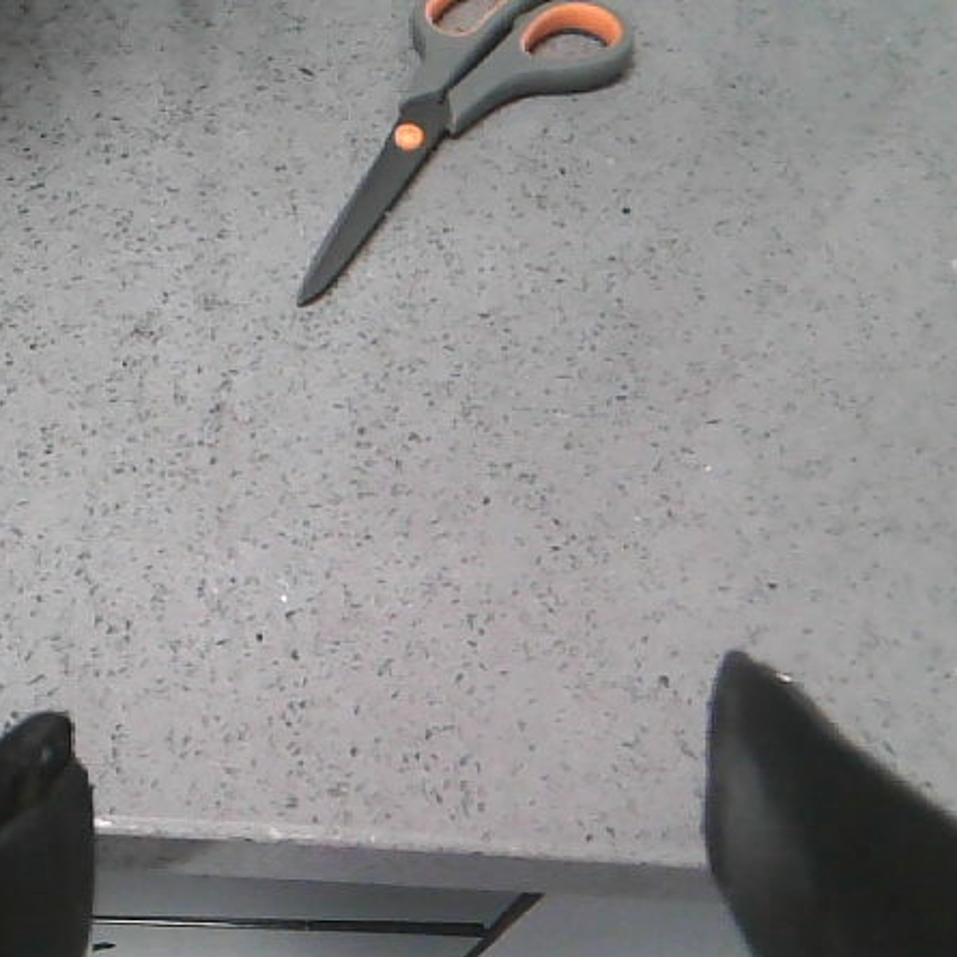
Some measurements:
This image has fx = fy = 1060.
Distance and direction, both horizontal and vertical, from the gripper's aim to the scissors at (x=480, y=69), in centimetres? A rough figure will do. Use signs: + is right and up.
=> 3, 8
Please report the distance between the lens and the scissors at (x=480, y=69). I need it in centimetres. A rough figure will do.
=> 39
